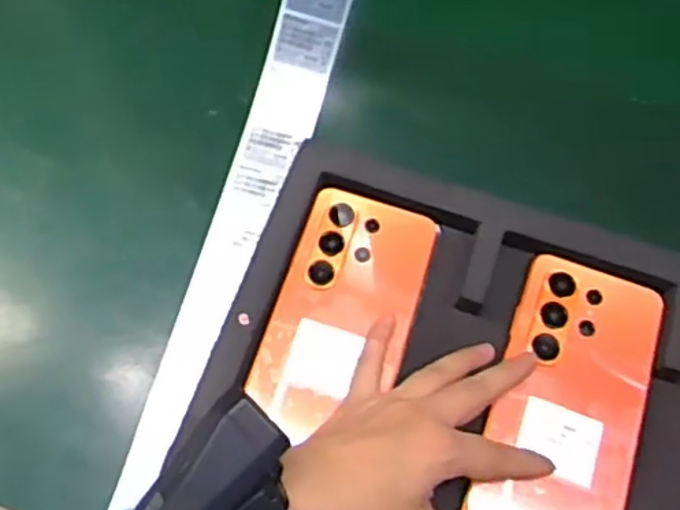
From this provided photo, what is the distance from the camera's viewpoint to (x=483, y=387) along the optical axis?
0.428m

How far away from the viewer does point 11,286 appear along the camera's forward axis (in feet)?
1.584

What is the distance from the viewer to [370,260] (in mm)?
478

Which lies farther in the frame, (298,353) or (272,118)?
(272,118)

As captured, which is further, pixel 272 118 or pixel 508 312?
pixel 272 118

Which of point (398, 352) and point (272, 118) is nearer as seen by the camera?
point (398, 352)

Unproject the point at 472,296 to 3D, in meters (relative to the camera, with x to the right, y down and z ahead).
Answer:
(0.076, 0.023, 0.462)

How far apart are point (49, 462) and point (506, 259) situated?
0.294 meters

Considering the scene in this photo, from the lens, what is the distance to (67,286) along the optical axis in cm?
48.5

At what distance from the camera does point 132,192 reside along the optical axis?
512mm

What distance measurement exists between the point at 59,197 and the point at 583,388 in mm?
344

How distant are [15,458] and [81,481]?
4.1cm

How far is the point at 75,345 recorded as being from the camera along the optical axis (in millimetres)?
472

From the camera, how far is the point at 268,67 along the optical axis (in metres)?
0.532

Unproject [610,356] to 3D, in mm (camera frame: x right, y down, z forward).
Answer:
(154, 57, 463)

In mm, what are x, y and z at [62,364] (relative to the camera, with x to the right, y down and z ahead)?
(-166, 65, 469)

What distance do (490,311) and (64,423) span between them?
0.844 ft

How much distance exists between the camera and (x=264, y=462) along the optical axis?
0.345 metres

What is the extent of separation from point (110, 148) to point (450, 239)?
0.236 metres

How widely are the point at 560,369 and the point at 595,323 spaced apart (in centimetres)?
3.6

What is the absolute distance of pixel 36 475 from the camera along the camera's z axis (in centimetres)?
45.0
